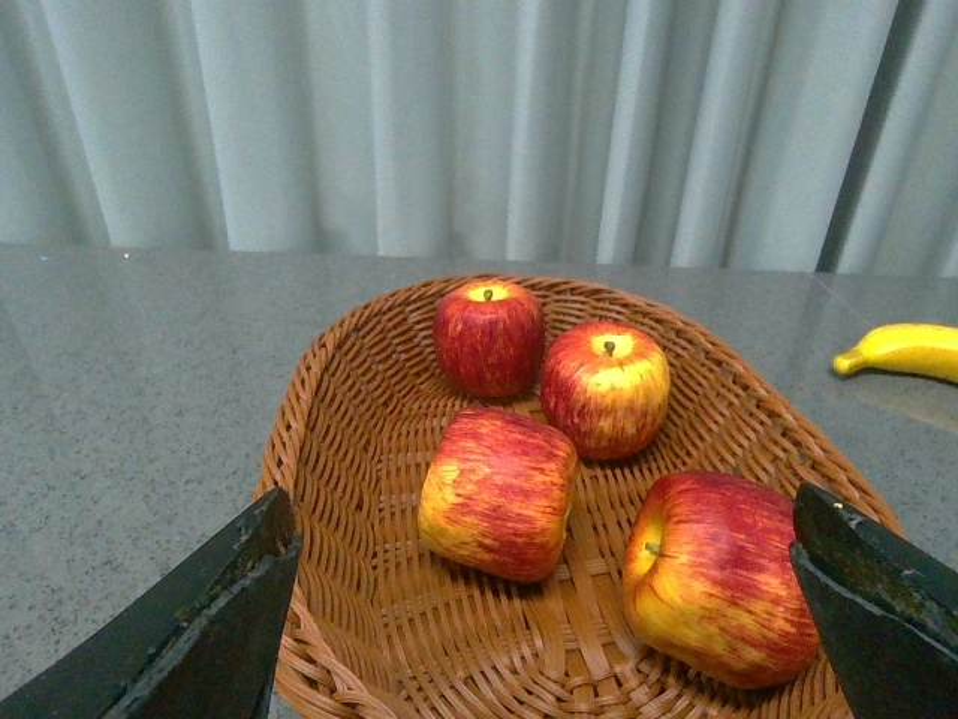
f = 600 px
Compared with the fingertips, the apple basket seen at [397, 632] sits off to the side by 4.1 cm left.
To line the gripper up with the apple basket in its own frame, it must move 13.9 cm down.
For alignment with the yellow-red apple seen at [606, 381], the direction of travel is right.
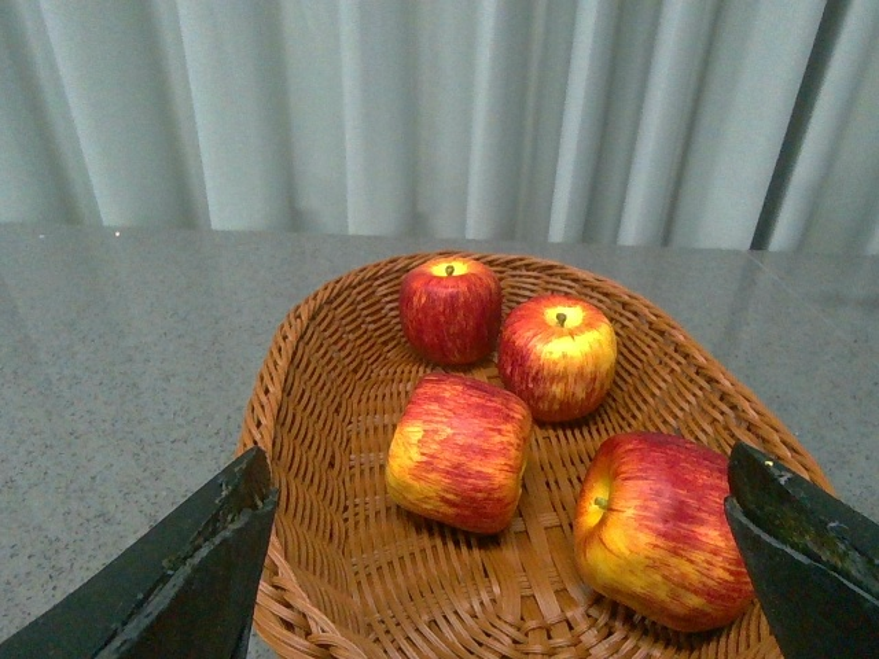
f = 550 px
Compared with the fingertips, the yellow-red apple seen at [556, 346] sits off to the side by 5.6 cm right.
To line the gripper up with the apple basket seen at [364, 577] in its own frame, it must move 13.9 cm down.
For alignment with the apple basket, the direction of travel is left.
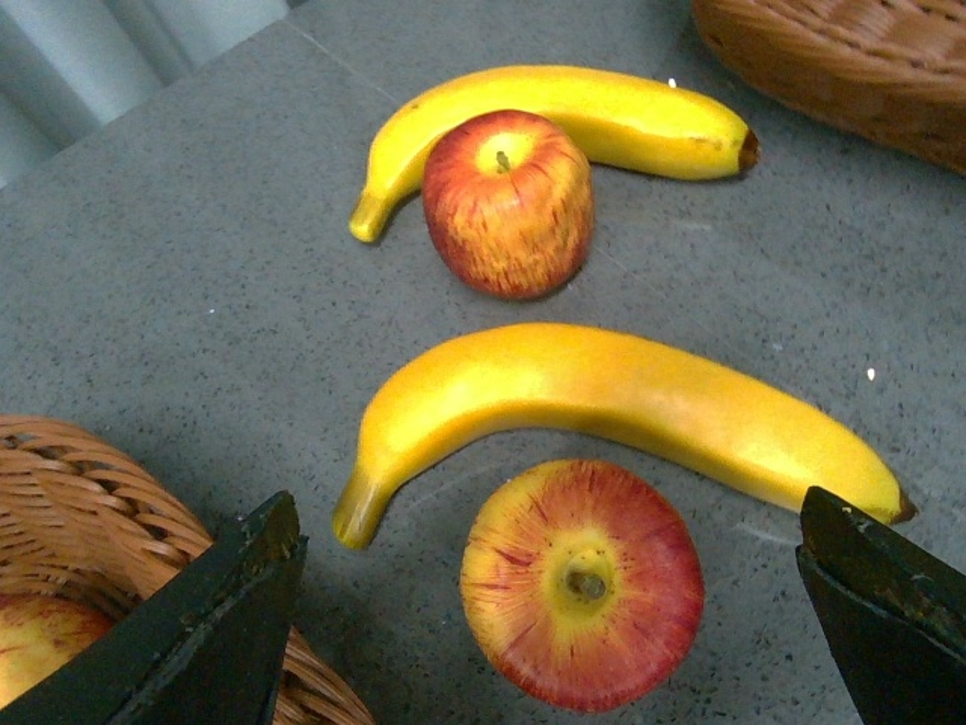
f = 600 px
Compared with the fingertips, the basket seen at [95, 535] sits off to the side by 13.7 cm left.
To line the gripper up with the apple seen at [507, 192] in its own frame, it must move 1.6 cm up.
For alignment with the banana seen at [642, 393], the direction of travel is right.
